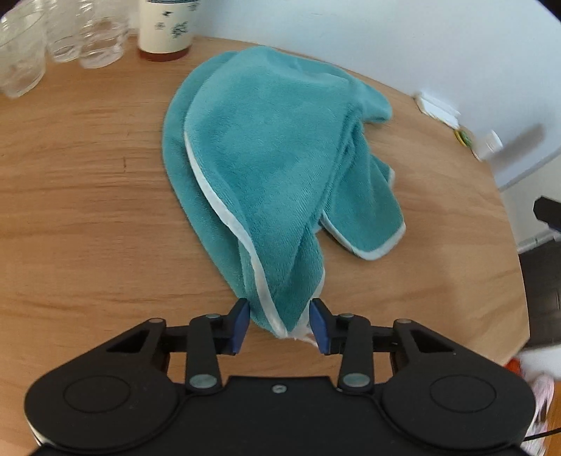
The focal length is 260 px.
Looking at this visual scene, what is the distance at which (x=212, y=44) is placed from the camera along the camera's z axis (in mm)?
269

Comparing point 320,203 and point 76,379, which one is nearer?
point 76,379

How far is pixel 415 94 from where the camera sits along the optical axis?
41.1cm

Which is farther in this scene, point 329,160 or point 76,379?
point 329,160

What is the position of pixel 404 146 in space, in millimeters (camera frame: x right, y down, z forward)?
(168, -135, 320)

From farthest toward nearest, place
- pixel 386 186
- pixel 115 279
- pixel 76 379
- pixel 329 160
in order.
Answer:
pixel 386 186 > pixel 329 160 > pixel 115 279 > pixel 76 379

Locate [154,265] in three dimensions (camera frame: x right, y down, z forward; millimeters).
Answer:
(-89, 15, 166)

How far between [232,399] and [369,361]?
4.0 cm

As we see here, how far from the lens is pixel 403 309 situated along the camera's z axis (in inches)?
8.94

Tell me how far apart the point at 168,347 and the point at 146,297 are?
0.283 ft

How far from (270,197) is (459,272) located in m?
0.27

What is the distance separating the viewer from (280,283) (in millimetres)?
165

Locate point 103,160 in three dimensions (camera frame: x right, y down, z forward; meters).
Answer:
(-0.150, -0.069, 0.174)

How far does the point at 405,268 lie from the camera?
0.802 feet

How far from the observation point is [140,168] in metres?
0.18

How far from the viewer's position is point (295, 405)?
0.05 meters

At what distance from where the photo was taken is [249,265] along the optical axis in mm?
156

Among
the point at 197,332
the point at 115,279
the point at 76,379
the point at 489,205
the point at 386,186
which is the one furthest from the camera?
the point at 489,205

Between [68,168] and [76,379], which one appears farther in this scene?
[68,168]

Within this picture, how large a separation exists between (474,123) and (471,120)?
0.077 feet

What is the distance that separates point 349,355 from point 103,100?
295mm

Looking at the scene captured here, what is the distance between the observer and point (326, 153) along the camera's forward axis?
0.19 meters

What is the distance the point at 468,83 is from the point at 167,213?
2.031 feet
